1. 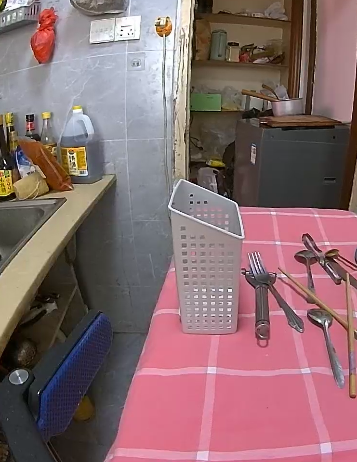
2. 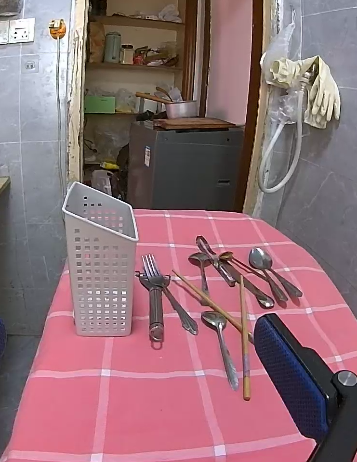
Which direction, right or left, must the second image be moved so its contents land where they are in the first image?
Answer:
right
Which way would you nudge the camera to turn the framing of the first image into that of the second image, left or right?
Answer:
right
